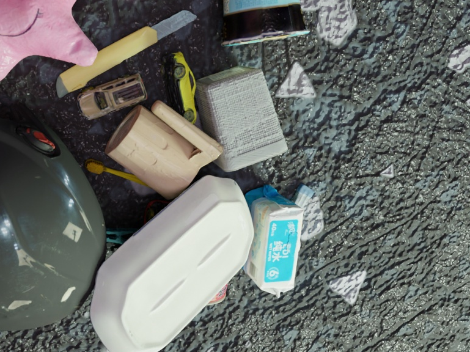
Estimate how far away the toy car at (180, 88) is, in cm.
73.8
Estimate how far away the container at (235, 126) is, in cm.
74.0
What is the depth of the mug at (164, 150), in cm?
71.6
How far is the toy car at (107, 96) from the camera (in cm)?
72.7
